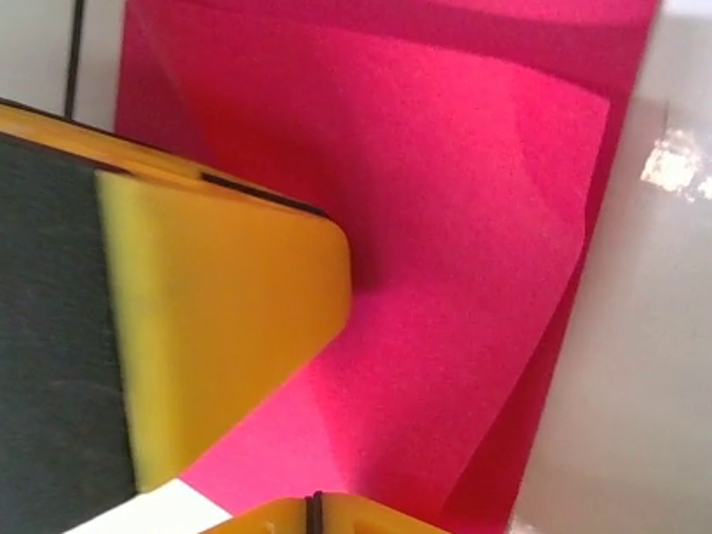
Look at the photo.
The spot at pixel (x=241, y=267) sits 8.0 centimeters from the camera.
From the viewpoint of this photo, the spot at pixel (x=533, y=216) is 9.5 centimeters away.
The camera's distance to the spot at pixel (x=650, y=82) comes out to 8.6 centimeters.
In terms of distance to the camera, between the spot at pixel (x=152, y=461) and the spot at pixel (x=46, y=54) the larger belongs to the spot at pixel (x=46, y=54).
